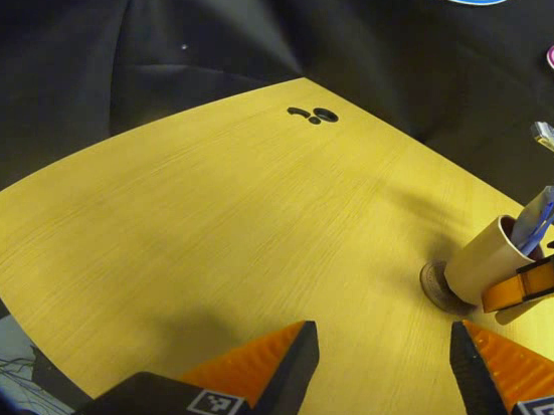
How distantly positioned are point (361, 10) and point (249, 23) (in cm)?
25.6

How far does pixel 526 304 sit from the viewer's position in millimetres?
232

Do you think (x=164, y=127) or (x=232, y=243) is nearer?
(x=232, y=243)

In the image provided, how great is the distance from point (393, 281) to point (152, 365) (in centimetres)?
26.9

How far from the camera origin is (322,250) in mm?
350

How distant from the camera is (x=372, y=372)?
246 millimetres

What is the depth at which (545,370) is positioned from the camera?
73 mm

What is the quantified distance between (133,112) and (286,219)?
0.59 m

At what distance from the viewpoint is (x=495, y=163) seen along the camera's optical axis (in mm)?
583

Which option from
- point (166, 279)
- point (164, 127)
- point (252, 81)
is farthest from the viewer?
point (252, 81)

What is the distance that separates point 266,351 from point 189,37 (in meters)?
0.75

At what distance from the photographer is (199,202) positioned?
13.99 inches

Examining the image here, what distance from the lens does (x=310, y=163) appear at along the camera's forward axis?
18.70 inches

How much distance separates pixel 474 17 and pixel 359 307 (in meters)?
0.58

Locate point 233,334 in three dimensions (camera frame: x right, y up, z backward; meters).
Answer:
(-0.044, -0.118, -0.252)

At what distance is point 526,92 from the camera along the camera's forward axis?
43.8cm

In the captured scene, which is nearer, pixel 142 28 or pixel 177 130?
pixel 177 130

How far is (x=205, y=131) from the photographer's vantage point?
0.46 m

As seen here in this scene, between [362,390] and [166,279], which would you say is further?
[166,279]

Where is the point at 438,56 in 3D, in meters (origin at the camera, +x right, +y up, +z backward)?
(0.296, 0.342, -0.508)

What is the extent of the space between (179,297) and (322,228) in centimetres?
19.0

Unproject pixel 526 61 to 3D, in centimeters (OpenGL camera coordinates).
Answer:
(43.3, 31.2, -39.9)

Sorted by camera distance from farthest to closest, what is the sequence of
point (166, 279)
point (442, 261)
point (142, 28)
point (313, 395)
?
point (142, 28) → point (442, 261) → point (166, 279) → point (313, 395)
